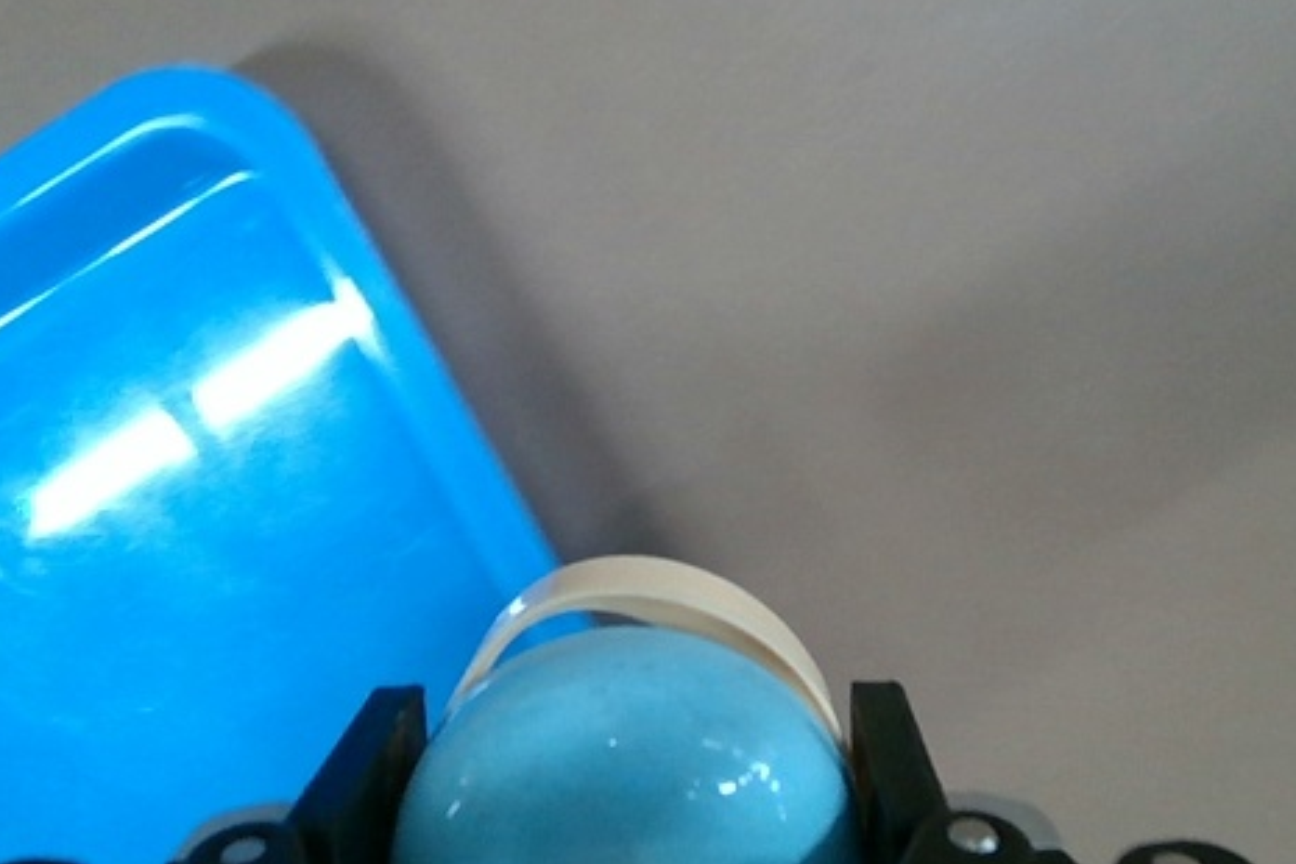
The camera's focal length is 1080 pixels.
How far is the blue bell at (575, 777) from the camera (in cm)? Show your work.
True size ≈ 5.4 cm
Edges: (416, 777), (848, 777)
Size in the image = 848 - 416 = 432 px
Depth = focal length · true size / size in the image = 1080 · 5.4 / 432 = 13.5 cm
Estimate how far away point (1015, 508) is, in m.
0.273
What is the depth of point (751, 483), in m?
0.279
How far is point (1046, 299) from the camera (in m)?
0.262
